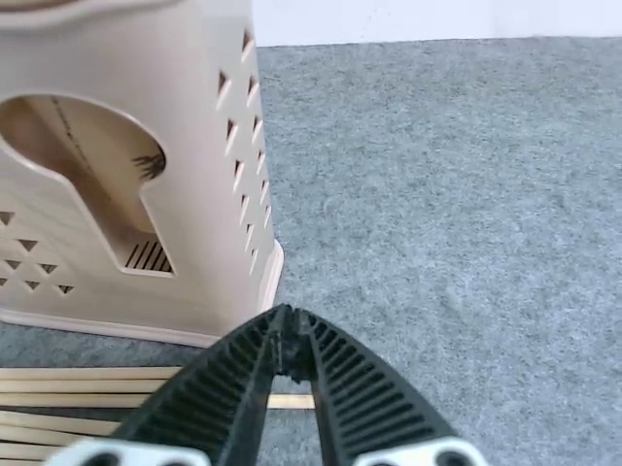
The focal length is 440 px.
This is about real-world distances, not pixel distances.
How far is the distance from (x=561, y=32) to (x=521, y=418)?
0.39 metres

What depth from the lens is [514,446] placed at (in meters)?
0.18

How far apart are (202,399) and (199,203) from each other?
0.07 meters

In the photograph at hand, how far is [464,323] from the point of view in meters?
0.22

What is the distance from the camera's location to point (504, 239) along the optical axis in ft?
0.83

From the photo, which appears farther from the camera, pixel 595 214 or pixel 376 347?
pixel 595 214

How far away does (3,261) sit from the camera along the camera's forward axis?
7.03 inches

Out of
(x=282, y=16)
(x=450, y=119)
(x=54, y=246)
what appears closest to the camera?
(x=54, y=246)

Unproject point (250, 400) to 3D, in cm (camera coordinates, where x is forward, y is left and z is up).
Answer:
(9.0, 1.5, -3.4)

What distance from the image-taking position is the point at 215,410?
0.276 ft

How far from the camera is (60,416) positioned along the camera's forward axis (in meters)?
0.18

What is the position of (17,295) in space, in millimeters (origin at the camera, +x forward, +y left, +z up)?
(200, 139, -28)

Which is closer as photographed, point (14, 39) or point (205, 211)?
point (14, 39)

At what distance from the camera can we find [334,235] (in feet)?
0.84

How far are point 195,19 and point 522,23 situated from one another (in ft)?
1.36

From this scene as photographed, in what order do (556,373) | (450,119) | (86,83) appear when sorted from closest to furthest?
(86,83) < (556,373) < (450,119)

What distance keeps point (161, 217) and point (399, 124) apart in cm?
23.2

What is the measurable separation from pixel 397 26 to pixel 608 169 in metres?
0.23

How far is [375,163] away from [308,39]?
18.6 centimetres

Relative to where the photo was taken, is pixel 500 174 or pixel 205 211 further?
pixel 500 174

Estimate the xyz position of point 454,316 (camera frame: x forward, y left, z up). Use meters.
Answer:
(0.219, -0.066, -0.042)

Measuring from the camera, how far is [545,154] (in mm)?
307

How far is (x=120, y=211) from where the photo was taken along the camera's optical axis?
154mm
